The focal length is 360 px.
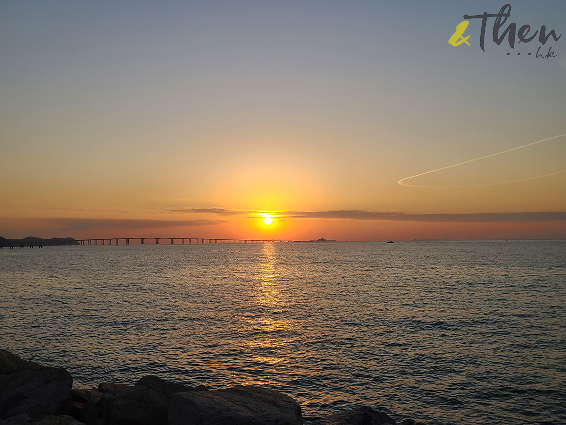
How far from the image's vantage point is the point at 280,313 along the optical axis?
44938 mm

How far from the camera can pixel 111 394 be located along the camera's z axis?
1634cm

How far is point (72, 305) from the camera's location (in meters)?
49.6

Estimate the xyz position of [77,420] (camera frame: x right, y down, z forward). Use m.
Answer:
(-8.55, 8.63, 15.04)

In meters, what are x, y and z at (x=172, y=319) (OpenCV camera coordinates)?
(-12.40, 12.03, 40.75)

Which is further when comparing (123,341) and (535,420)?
(123,341)

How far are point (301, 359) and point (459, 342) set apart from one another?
14436mm

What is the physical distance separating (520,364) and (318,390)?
15.3 metres

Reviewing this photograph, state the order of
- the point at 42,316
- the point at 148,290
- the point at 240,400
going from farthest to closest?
the point at 148,290, the point at 42,316, the point at 240,400

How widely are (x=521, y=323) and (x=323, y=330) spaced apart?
2092cm

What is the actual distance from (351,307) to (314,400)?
2839 cm

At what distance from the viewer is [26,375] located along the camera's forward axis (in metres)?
17.6

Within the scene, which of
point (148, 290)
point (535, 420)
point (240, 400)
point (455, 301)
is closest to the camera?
point (240, 400)

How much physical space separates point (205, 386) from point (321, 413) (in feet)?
20.1

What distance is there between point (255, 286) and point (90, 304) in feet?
99.5

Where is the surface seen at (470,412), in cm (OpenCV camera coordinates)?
(978, 1045, 1894)

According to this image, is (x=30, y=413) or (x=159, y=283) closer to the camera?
(x=30, y=413)

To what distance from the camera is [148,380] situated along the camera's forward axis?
17000mm

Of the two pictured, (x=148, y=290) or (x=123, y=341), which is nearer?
(x=123, y=341)

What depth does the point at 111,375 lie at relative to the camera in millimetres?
24078

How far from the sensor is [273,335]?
3444cm

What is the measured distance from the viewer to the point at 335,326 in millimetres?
37156

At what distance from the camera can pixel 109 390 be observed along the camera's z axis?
726 inches
